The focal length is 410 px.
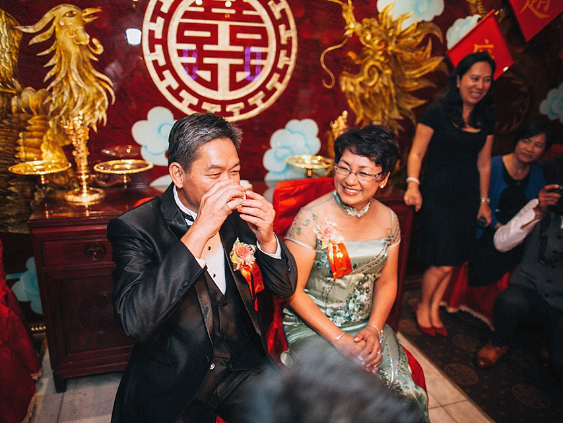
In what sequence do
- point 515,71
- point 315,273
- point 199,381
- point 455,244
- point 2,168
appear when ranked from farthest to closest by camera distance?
point 515,71
point 455,244
point 2,168
point 315,273
point 199,381

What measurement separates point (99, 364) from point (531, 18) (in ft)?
12.8

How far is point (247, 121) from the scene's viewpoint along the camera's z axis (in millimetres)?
2761

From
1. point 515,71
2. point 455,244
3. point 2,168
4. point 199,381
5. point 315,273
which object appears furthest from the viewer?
point 515,71

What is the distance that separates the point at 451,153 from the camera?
106 inches

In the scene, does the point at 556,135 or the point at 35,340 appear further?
the point at 556,135

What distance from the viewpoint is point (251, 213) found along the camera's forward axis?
55.1 inches

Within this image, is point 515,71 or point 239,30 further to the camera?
point 515,71

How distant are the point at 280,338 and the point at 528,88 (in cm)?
303

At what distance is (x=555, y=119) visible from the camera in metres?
3.62

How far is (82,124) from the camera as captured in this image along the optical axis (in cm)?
227

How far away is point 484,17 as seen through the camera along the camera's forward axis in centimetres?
302

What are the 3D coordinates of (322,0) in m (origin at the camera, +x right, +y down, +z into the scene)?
(0.27, -1.39, 2.68)

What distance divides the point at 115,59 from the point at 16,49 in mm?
517

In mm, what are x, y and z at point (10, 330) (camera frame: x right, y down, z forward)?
(-1391, 609, 2069)

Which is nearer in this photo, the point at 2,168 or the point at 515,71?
the point at 2,168

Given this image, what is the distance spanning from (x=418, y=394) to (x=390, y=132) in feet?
3.69

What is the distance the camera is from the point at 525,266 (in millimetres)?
2629

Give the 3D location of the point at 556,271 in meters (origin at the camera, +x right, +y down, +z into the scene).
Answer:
(1.66, 0.37, 2.48)

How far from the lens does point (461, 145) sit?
2.66 m

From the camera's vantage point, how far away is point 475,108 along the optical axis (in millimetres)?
2698

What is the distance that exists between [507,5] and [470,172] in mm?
1465

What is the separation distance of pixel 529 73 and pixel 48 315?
154 inches
